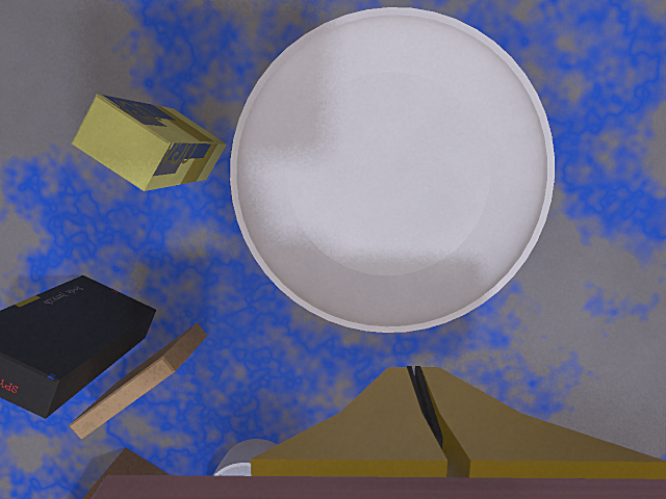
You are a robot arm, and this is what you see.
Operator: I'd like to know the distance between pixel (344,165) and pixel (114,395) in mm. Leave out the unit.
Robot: 138
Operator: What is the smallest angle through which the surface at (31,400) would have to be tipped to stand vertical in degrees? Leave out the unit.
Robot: 90
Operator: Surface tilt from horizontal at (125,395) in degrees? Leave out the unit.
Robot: 0
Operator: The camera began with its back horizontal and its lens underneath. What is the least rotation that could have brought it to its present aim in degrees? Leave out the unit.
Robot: 12
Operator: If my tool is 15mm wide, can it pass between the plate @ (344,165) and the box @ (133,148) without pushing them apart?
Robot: No
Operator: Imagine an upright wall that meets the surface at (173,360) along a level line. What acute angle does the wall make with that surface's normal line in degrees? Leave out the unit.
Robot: 89
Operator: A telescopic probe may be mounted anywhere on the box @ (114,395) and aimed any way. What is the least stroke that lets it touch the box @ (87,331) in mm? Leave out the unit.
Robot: 9
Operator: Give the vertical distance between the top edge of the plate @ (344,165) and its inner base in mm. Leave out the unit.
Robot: 16
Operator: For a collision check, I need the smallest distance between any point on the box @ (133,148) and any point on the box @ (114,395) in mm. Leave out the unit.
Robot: 70
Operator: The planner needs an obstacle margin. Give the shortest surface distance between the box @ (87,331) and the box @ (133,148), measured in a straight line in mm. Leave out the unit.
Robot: 69
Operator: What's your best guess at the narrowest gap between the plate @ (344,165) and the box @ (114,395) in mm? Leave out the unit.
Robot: 49
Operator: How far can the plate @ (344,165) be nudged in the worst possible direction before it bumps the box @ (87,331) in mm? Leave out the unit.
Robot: 62
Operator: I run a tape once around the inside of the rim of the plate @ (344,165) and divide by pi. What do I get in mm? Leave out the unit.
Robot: 127
